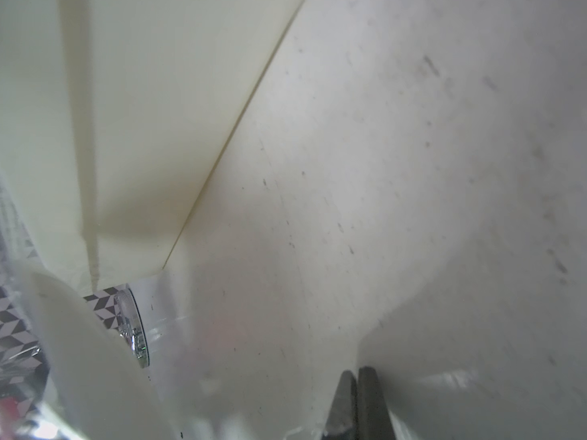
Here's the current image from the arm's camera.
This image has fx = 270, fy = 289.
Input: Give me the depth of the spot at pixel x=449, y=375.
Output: 6.8 centimeters or so.
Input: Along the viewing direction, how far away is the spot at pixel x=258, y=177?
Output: Estimated at 12.3 centimeters.
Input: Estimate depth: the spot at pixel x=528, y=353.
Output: Maybe 5.4 centimeters.
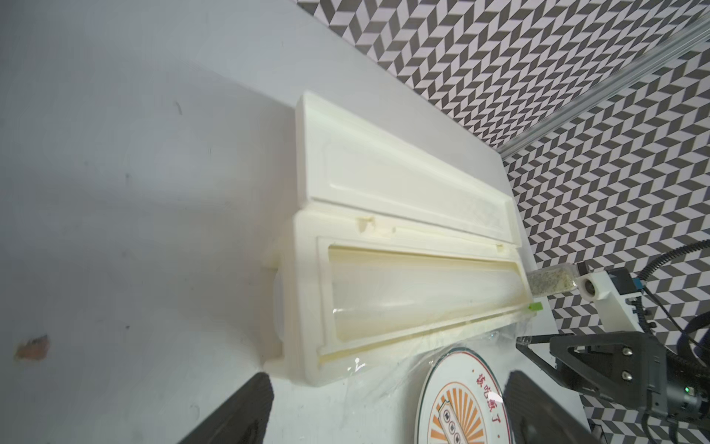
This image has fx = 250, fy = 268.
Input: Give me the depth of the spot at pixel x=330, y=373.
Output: 14.2 centimeters or so.
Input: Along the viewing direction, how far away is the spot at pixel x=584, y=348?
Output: Estimated at 27.2 centimeters.
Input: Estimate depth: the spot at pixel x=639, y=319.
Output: Maybe 27.0 centimeters.
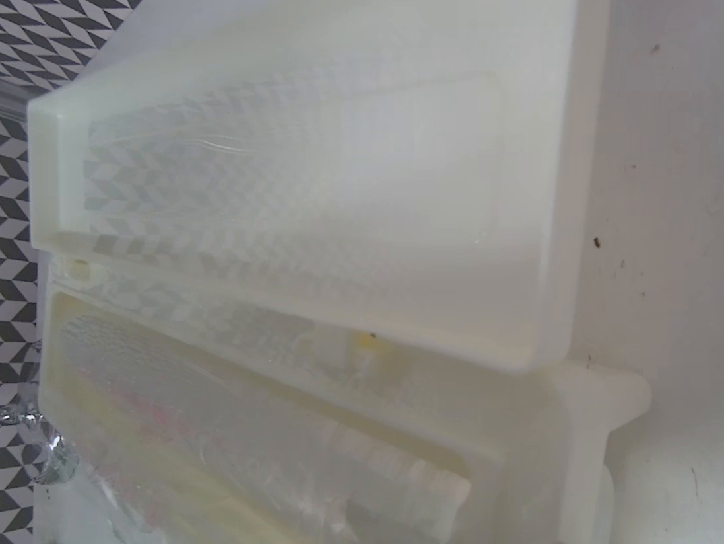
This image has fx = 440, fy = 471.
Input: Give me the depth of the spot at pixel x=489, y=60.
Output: 12.8 centimeters or so.
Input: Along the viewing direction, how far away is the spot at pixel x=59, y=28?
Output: Estimated at 57.5 centimeters.
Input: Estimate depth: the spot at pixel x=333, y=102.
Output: Maybe 14.2 centimeters.
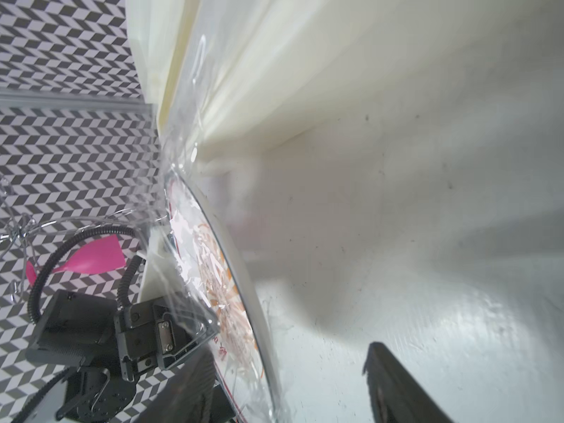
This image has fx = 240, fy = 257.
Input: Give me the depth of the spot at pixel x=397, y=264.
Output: 13.5 centimeters or so.
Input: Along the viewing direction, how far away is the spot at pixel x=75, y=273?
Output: Estimated at 58.1 centimeters.
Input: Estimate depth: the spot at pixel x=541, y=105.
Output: Maybe 8.6 centimeters.
